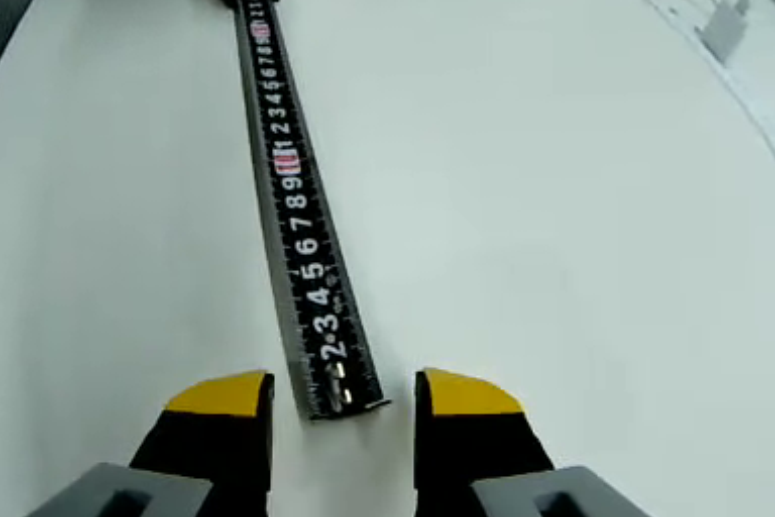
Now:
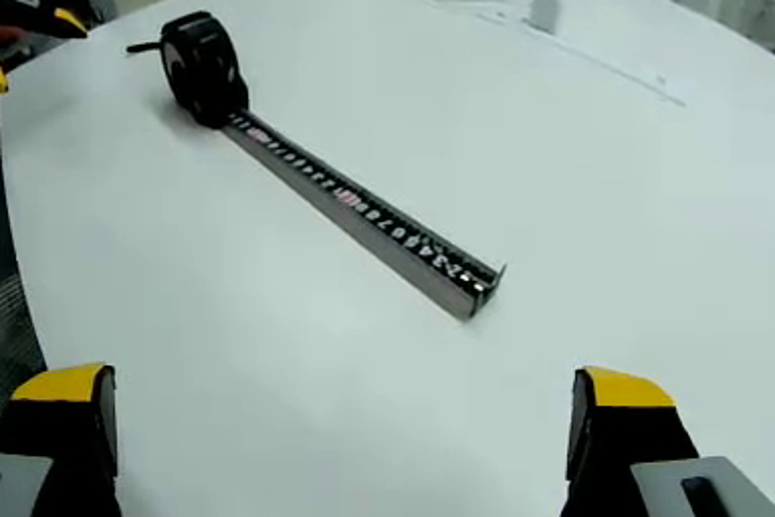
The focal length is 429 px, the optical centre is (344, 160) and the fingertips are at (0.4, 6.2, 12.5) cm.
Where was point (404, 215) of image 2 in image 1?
[331, 224]
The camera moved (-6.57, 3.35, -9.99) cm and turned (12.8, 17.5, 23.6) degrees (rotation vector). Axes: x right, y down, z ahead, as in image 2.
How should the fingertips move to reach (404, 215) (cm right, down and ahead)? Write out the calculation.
Same point in image 1: (331, 224)
Lens distortion: small
With the camera's turn undone = (331, 224) rotated by (-12.8, -17.5, -23.6) degrees = (245, 359)
Shift in x = 245 - 404 = -159 px
Pixels from centre = 245 - 344 = -99 px
Depth = (focal length * move right - pixels from centre * move ahead) / shift = (429 * (-6.57) - (-99) * (-9.99)) / (-159) = (-2818.53 - 989.01) / (-159) = -3807.54 / (-159) = 23.9 cm
Right of the camera = (x - centre x) * depth / focal length = (404 - 344) * 23.9 / 429 = 3.3 cm
Down from the camera = (y - centre y) * depth / focal length = (215 - 160) * 23.9 / 429 = 3.1 cm
From the fingertips = (right, down, depth) - fingertips = (3.3, 3.1, 23.9) - (0.4, 6.2, 12.5) = (2.9, -3.1, 11.4) cm
Would the fingertips close on that exact spot? no
